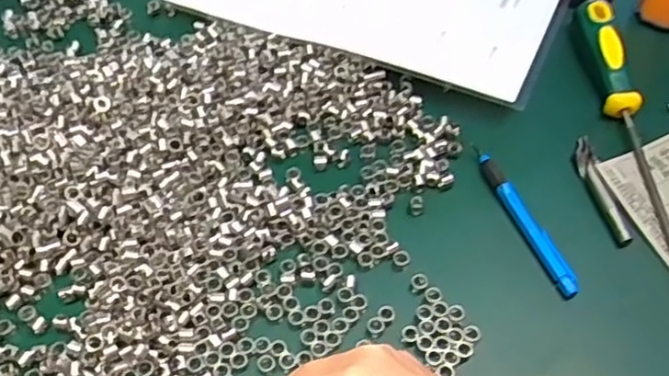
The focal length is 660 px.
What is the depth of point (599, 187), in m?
0.44
